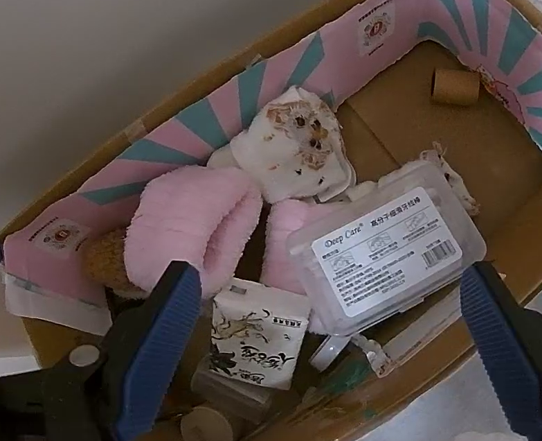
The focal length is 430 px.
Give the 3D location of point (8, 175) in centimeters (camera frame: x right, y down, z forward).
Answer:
(-21.7, -2.7, 30.1)

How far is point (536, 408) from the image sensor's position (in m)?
0.065

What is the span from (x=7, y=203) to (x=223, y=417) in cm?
23.8

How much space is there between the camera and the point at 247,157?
0.242m

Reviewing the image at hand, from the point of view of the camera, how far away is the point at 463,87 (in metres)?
0.256

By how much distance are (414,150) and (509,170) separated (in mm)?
68

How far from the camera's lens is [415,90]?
274mm

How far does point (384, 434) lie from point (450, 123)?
212 mm

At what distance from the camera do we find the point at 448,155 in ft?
0.857

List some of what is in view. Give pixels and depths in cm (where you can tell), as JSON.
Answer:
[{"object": "patterned tissue pack", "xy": [259, 340]}, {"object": "round cork lid", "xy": [207, 430], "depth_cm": 24.4}, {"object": "spotted white cloth", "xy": [300, 136]}, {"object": "small cardboard tube", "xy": [454, 87], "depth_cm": 25.8}, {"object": "clear plastic case", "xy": [390, 254]}]

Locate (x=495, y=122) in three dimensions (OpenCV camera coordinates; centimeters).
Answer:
(15.4, -6.4, 25.7)

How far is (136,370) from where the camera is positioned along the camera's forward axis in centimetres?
8.1

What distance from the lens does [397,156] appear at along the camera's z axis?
0.269 metres

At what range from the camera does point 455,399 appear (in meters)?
0.237
